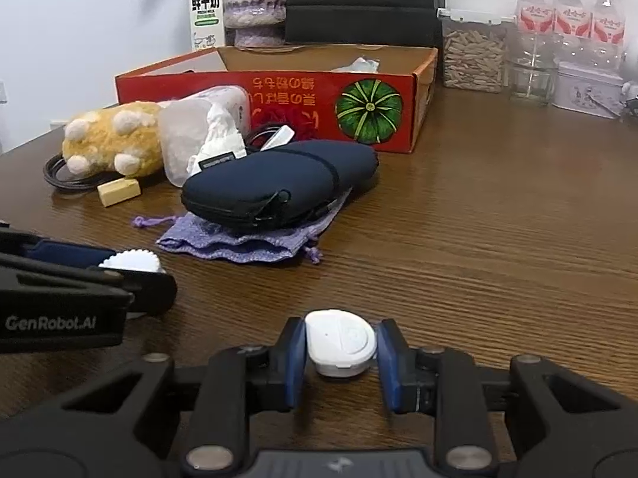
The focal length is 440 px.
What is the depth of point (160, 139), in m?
0.31
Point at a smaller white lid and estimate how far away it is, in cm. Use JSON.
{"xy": [342, 341], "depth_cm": 14.9}
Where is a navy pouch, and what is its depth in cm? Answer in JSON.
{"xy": [282, 186], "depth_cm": 23.0}
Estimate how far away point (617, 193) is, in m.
0.32
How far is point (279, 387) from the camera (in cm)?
9.4
